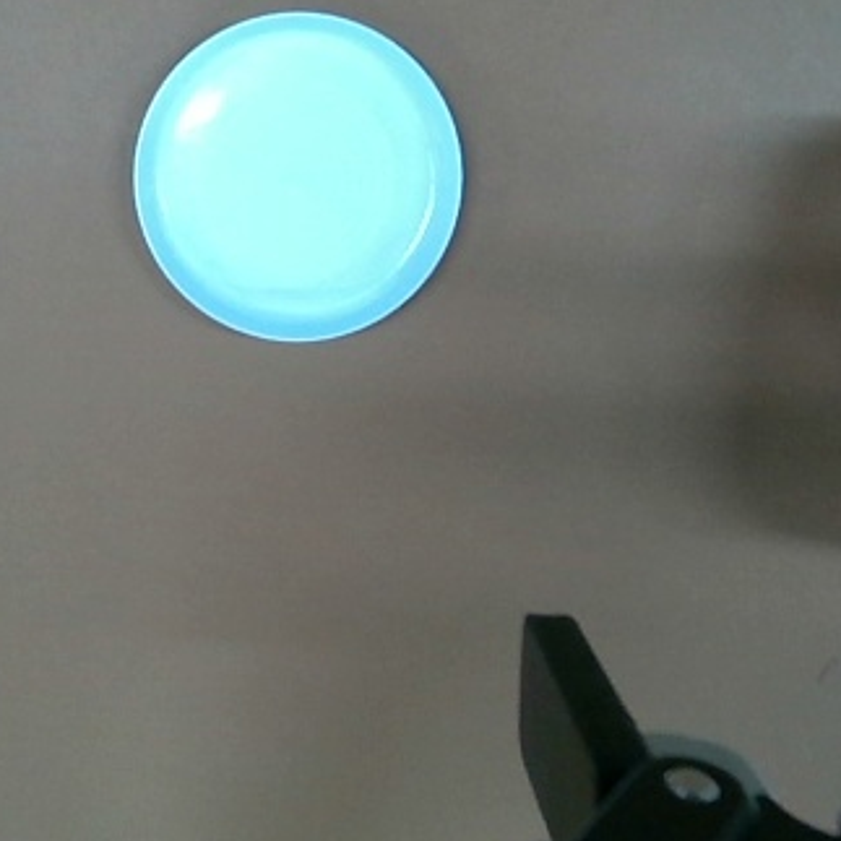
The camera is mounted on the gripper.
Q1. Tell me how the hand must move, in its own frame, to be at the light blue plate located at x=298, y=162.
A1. 1.6 centimetres to the right, 9.8 centimetres up, 43.2 centimetres forward

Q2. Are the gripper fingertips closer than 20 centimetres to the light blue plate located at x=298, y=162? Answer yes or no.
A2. no

